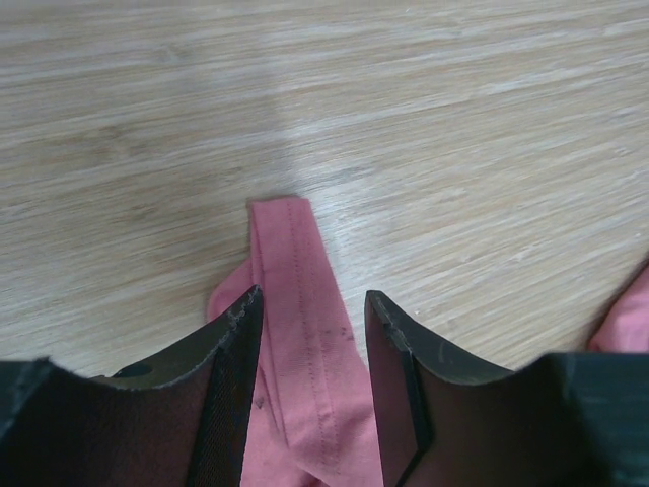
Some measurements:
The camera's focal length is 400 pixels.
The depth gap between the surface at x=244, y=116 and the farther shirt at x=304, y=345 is 0.9in.
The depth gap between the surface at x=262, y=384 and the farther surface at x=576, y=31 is 1.2in.
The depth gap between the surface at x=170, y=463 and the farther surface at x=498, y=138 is 5.3in.
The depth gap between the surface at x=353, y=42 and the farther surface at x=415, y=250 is 1.3in.
